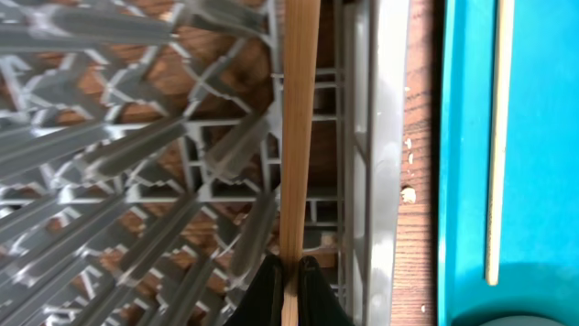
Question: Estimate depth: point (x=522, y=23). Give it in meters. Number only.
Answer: 0.158

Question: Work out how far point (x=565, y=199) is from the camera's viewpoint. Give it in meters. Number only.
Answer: 0.188

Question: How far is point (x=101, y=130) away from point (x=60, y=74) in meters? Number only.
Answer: 0.038

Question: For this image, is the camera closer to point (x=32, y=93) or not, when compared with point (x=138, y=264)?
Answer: no

